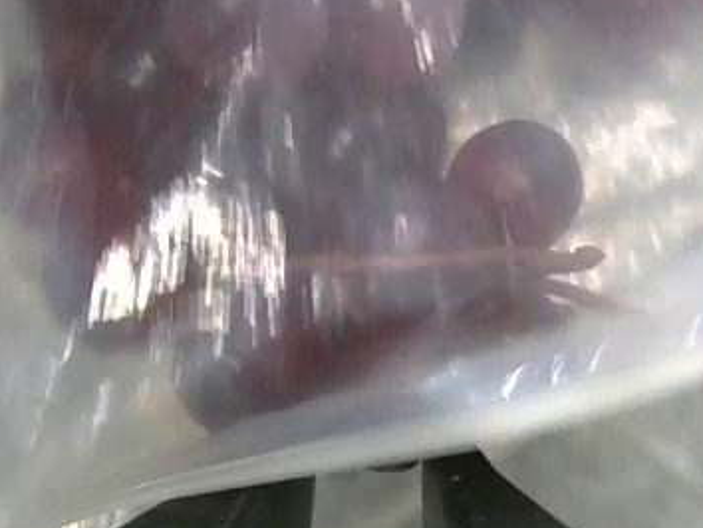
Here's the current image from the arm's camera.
Question: So how far away from us is the grapes at 340,112 in this picture?
(A) 112 mm
(B) 340 mm
(C) 162 mm
(D) 235 mm
Answer: (C)

Question: Estimate the distance from the camera to the surface at 354,336.
(A) 666 mm
(B) 145 mm
(C) 310 mm
(D) 67 mm
Answer: (B)

Question: How far into the scene is the surface at 199,128, counting from the camera?
(A) 162 mm
(B) 303 mm
Answer: (A)

Question: Tell me the distance from the viewpoint to the surface at 574,467.
(A) 232 mm
(B) 165 mm
(C) 327 mm
(D) 117 mm
Answer: (B)

Question: Estimate how far the grapes at 340,112 lies from the surface at 608,475 in the physical scene.
(A) 96 mm
(B) 796 mm
(C) 195 mm
(D) 394 mm
Answer: (A)

Question: Please report the distance between the lens and the surface at 64,497.
(A) 774 mm
(B) 357 mm
(C) 164 mm
Answer: (C)

Question: How far from the camera would you say the surface at 608,475 is?
(A) 164 mm
(B) 341 mm
Answer: (A)

